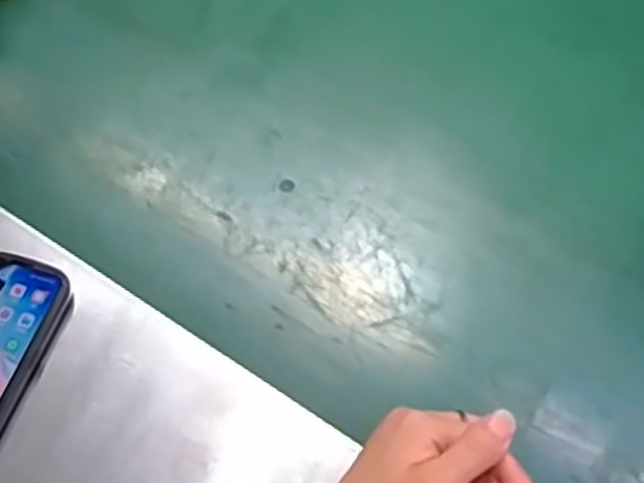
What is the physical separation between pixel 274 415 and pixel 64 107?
32.1cm

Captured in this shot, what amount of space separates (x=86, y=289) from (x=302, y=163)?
0.197 meters

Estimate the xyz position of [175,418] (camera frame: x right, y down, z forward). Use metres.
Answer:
(-0.092, 0.110, 0.498)

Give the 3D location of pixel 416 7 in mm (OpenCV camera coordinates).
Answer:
(81, -204, 724)

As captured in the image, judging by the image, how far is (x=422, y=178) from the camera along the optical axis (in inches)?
24.91

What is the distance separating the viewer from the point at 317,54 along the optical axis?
0.700 m

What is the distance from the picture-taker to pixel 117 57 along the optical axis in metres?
0.680

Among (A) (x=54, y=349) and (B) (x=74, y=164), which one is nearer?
(A) (x=54, y=349)

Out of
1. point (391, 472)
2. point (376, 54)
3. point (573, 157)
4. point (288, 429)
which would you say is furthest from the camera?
point (376, 54)

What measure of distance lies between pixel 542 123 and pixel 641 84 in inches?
3.27

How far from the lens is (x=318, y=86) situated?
26.88 inches

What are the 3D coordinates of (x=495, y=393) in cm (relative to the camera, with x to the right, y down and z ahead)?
(11.0, 9.8, 53.5)

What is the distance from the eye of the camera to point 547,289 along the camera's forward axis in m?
0.574

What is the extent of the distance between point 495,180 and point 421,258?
0.310ft

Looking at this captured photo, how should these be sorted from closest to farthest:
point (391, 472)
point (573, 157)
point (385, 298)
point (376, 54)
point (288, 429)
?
1. point (391, 472)
2. point (288, 429)
3. point (385, 298)
4. point (573, 157)
5. point (376, 54)

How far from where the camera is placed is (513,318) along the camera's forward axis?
1.843 feet

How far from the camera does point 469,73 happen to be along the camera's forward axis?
2.259ft

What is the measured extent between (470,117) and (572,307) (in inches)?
7.06

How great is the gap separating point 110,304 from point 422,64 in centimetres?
33.5

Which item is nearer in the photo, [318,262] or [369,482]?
[369,482]

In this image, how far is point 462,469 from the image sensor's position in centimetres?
40.6

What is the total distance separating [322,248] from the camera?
0.586 meters
